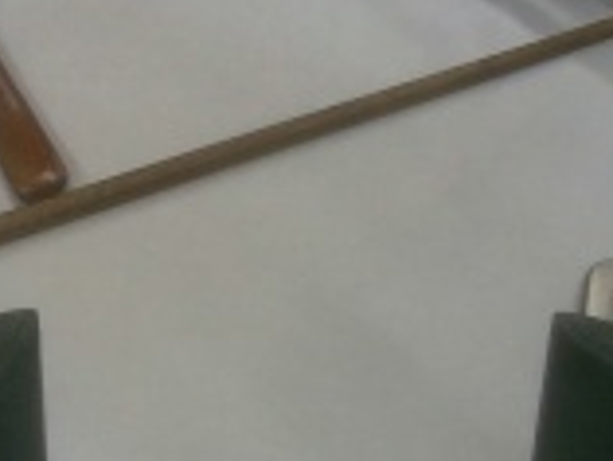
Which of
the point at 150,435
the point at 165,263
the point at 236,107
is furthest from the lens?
the point at 236,107

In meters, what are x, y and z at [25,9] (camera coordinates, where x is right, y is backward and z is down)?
(-0.087, -0.260, -0.068)

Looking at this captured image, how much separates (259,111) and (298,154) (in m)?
0.018

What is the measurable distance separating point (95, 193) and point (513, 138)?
11.1 cm

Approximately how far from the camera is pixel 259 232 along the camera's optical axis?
0.222 meters

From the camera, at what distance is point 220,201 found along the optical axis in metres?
0.227

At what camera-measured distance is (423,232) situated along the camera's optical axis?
22.1cm

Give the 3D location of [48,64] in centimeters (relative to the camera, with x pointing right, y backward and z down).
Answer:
(-7.7, -25.0, -4.9)

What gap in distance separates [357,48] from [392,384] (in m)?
0.100

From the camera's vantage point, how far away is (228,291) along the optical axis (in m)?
0.214

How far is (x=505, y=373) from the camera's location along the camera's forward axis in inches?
7.98

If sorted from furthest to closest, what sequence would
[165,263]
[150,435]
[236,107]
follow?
[236,107]
[165,263]
[150,435]

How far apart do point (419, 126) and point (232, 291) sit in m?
0.068

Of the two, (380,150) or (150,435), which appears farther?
(380,150)

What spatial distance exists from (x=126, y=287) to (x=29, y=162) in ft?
0.149

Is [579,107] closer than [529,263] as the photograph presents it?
No

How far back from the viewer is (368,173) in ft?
0.753

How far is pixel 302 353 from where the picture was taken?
0.206 meters

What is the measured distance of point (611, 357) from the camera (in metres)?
0.091

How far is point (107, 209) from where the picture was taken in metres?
0.226

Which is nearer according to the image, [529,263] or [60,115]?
[529,263]

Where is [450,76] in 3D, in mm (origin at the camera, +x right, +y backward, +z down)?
(38, -240, -41)
